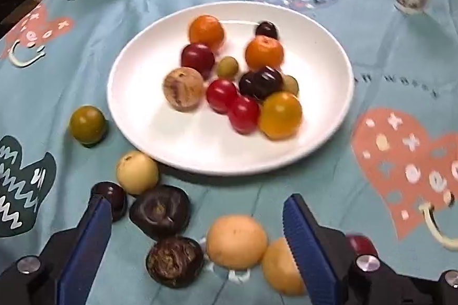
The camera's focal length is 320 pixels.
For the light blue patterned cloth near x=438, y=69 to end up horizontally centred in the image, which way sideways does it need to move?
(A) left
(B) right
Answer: A
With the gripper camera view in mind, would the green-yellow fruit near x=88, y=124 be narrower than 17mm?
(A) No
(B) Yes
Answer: A
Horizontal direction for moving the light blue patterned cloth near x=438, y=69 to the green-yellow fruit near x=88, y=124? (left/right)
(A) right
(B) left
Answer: B
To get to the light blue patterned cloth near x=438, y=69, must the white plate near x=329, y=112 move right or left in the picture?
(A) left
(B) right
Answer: B
